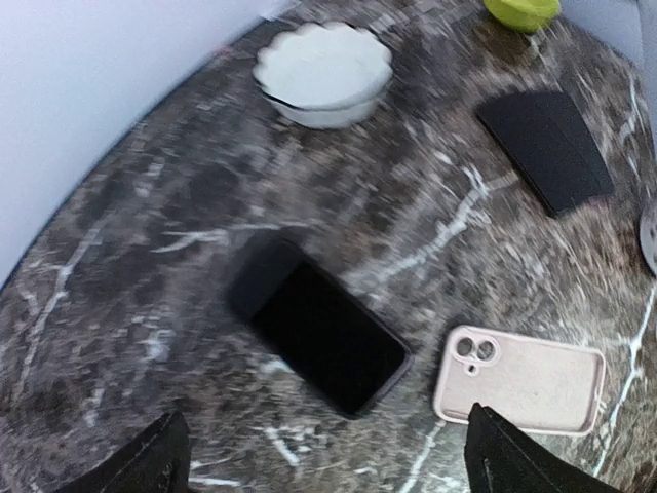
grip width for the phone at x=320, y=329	7.3 cm
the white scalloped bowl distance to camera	35.9 cm
